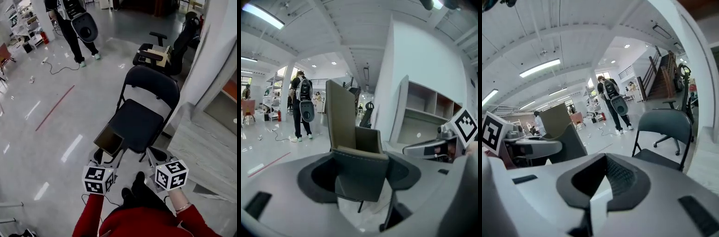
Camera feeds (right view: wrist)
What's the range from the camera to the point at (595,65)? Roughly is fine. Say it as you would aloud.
Ten feet.
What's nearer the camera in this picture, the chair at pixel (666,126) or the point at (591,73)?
The chair at pixel (666,126).
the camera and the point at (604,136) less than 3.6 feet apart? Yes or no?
No.
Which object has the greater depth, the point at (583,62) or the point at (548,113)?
The point at (583,62).
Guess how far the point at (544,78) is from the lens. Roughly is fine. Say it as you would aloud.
Eight feet.
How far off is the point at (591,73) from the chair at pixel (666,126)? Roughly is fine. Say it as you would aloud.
Thirteen feet.
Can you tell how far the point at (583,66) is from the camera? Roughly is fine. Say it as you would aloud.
Ten feet.
